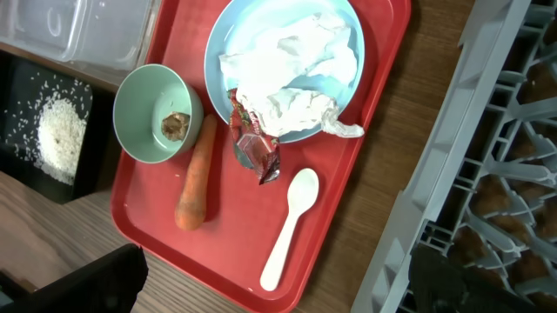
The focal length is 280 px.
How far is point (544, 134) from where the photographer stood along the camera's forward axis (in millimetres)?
249

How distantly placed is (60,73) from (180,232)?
327 mm

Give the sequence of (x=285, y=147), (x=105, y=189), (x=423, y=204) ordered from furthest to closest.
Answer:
(x=105, y=189)
(x=285, y=147)
(x=423, y=204)

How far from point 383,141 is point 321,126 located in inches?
2.78

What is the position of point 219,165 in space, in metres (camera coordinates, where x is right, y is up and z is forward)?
(-0.071, -0.012, 0.362)

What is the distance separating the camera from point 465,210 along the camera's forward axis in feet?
0.87

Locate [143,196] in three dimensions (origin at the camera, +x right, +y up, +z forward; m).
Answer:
(-0.191, -0.059, 0.406)

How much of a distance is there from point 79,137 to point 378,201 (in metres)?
0.45

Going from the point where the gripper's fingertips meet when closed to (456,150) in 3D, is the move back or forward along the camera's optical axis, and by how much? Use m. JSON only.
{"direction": "forward", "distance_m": 0.097}

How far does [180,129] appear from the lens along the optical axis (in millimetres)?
347

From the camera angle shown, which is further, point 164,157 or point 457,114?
point 164,157

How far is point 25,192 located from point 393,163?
60.3 centimetres

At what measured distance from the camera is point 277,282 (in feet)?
1.10

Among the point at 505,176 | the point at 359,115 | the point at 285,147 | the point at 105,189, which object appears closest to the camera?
the point at 505,176

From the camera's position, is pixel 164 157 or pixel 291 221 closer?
pixel 291 221

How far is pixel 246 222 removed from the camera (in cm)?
35.2

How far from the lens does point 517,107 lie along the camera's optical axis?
0.811 feet

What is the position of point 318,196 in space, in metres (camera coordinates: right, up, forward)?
(0.049, -0.047, 0.321)

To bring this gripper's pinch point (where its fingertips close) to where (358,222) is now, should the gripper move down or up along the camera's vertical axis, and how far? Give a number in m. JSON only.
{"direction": "down", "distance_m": 0.039}

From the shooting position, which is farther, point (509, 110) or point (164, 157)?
point (164, 157)

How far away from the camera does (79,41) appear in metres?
0.31

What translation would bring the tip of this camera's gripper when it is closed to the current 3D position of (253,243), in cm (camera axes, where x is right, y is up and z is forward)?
(-2.7, -7.4, 25.5)

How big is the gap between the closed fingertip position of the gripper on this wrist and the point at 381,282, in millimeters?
186

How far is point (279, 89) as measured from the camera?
0.986 feet

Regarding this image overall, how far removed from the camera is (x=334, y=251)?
32.2 cm

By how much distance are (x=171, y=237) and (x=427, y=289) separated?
0.37m

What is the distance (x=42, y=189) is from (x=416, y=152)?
55.7cm
